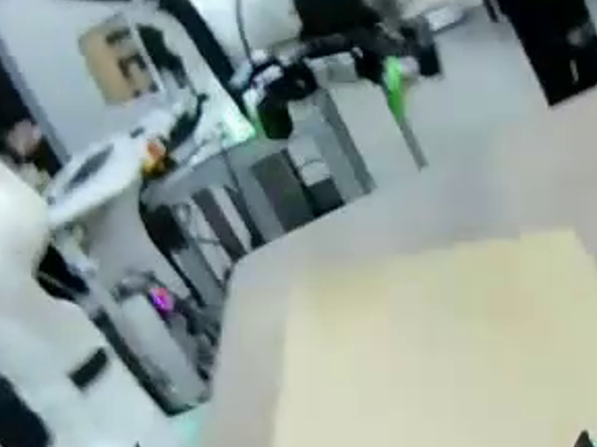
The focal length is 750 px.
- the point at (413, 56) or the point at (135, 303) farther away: point at (135, 303)
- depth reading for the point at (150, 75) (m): 3.079
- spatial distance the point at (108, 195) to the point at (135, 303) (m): 0.374
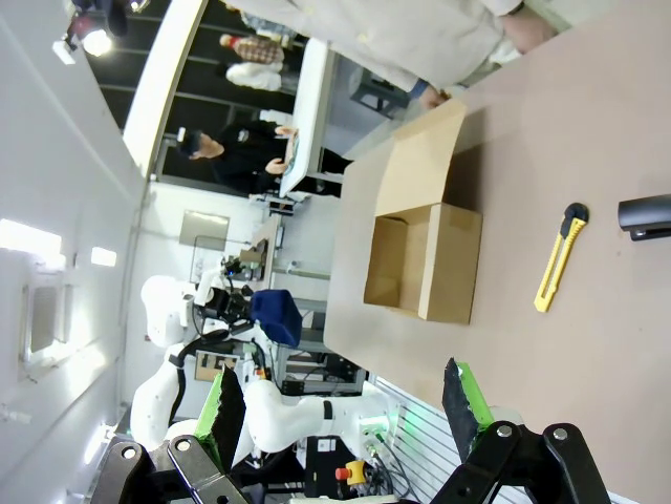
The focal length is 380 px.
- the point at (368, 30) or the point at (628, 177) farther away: point at (368, 30)
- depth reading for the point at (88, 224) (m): 3.371
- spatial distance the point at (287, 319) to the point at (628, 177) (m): 0.703
